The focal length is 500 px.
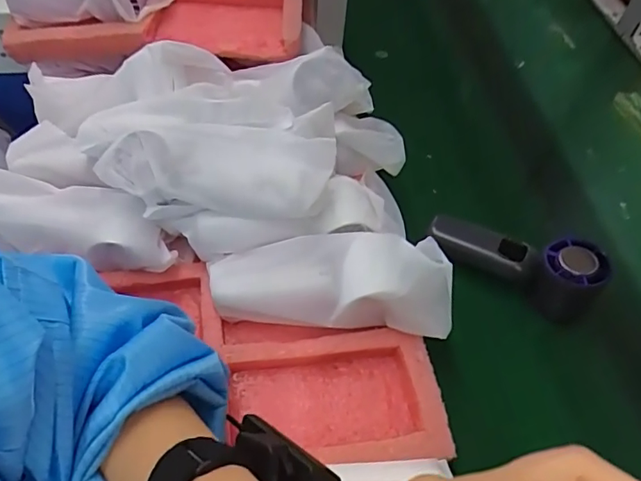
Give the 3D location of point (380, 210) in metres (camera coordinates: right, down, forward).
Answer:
(0.051, -0.026, 0.437)

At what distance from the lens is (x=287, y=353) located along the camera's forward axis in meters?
0.394

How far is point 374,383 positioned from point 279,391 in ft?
0.248

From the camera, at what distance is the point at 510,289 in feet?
1.576

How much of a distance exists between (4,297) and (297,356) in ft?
0.770

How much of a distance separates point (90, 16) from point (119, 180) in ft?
0.774

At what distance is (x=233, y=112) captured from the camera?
0.423 metres

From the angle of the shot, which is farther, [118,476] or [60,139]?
[60,139]

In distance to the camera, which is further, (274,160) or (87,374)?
(274,160)

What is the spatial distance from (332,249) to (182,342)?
15.0 cm

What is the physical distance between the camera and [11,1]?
1.808 ft

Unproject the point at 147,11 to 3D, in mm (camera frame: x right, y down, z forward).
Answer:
(-183, -241, 514)

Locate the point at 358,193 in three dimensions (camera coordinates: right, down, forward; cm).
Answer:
(3.3, -4.2, 44.4)

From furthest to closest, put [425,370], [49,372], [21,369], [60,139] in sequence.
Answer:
[60,139] > [425,370] > [49,372] > [21,369]

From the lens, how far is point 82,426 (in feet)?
0.871

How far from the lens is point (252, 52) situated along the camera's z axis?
540 mm

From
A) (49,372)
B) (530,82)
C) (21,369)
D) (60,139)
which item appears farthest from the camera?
(530,82)

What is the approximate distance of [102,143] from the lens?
43.2 centimetres

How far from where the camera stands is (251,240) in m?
0.426

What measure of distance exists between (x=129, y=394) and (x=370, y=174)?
30.9 centimetres

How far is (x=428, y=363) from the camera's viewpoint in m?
0.396

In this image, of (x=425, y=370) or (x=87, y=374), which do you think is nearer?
(x=87, y=374)

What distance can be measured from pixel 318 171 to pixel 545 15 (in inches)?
28.36
